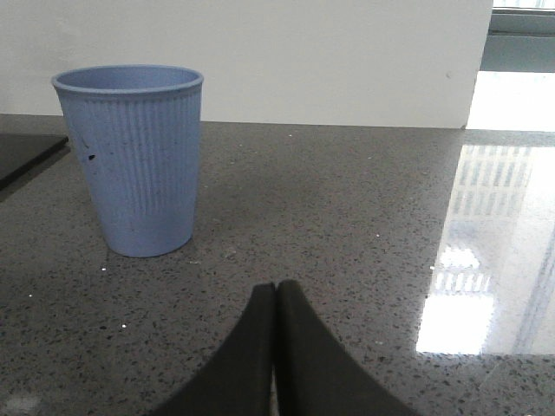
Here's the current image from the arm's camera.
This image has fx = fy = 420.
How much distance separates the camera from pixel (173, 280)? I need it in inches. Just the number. 9.9
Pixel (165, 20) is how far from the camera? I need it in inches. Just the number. 20.0
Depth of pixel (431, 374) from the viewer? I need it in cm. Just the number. 19.5
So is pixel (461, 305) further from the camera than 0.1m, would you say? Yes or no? yes
